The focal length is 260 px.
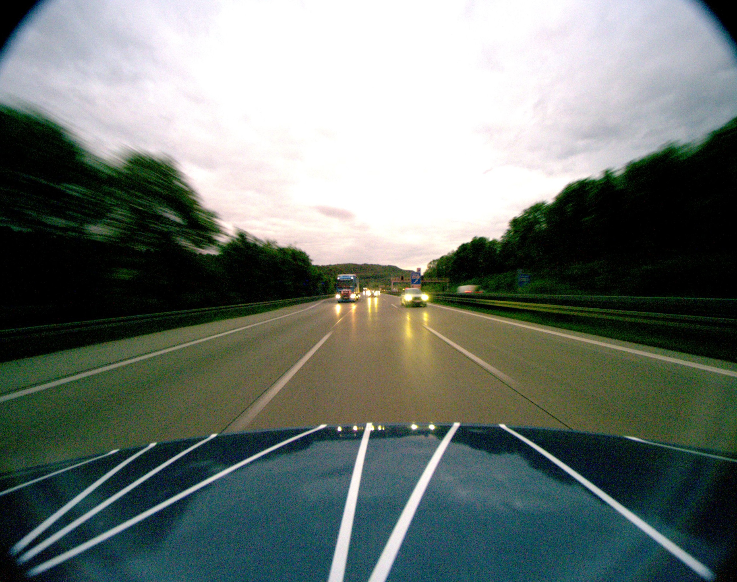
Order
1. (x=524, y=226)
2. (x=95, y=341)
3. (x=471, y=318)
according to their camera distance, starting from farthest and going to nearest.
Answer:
(x=524, y=226), (x=471, y=318), (x=95, y=341)

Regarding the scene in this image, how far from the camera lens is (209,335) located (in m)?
10.5

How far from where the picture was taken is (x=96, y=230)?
12.3 meters

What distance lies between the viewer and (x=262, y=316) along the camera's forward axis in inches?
699

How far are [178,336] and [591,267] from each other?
52.4 m

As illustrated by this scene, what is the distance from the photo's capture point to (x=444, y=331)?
10004 mm

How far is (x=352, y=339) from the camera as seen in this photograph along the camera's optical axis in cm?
890

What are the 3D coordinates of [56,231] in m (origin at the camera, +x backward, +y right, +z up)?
(-12.86, -15.56, 3.11)

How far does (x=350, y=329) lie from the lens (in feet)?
36.8

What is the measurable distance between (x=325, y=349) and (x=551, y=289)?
13.2 meters

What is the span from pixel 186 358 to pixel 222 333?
4319mm

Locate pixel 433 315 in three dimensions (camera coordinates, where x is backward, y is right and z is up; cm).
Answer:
(-1590, 388, -132)

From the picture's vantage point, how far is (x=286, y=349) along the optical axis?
7608 mm

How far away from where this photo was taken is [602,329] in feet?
28.7

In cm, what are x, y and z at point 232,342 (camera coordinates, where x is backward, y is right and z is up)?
(-884, -469, -166)

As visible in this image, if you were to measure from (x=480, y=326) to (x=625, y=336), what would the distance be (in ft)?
14.4

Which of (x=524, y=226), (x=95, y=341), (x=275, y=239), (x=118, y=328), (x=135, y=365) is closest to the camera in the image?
(x=135, y=365)

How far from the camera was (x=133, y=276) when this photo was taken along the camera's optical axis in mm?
22042

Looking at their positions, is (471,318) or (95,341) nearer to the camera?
(95,341)

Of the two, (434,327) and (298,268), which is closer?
(434,327)

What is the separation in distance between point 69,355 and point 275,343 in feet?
18.7

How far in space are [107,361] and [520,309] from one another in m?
15.6

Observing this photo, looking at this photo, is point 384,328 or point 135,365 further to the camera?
point 384,328
